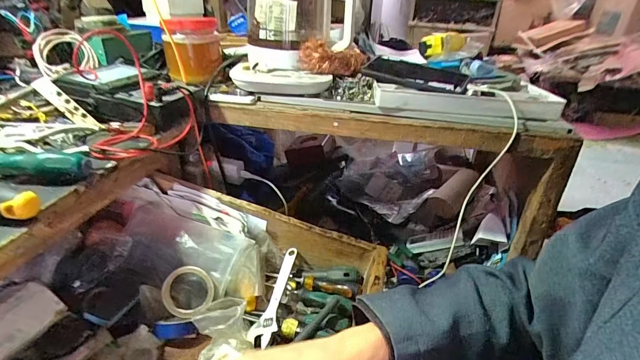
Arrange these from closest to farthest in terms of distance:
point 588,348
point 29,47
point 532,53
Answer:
1. point 588,348
2. point 29,47
3. point 532,53

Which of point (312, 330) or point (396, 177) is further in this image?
point (396, 177)

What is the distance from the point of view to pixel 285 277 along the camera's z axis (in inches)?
19.85

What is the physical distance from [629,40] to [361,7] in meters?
1.664

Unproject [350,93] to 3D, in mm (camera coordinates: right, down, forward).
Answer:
(50, -142, 581)

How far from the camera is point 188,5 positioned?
75.5 centimetres

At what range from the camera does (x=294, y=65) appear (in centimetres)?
60.5

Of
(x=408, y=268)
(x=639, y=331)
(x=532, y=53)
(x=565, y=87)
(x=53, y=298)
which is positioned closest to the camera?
(x=639, y=331)

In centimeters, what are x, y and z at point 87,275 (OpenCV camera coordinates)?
(-28.1, 11.6, 42.8)

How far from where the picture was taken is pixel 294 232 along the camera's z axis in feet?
1.687

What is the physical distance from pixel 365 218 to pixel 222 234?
16.70 inches

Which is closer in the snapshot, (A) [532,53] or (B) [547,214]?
(B) [547,214]

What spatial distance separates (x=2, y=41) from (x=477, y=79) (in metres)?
0.770

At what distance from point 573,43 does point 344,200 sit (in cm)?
228.6

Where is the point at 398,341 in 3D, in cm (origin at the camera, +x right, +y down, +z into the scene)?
(6.5, 13.2, 29.0)

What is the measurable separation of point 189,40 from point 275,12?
0.245 m

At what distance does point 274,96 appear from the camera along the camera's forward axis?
0.564 metres

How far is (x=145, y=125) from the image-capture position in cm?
47.0

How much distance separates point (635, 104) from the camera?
1923mm

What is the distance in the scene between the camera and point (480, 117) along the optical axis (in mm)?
517

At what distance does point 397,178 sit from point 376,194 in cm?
7.0

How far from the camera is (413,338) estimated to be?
29.5cm

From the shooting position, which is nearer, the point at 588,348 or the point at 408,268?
the point at 588,348
